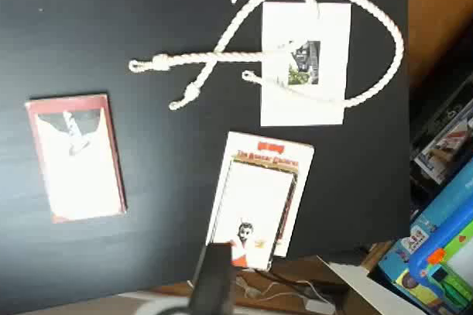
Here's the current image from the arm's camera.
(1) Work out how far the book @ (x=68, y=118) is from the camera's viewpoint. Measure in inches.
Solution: The camera sees the book @ (x=68, y=118) at a depth of 31.7 inches.
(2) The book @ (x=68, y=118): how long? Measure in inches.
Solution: The span of the book @ (x=68, y=118) along its longest direction is 7.3 inches.
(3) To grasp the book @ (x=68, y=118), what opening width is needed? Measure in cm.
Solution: Measured across, the book @ (x=68, y=118) comes to 11.1 centimeters.
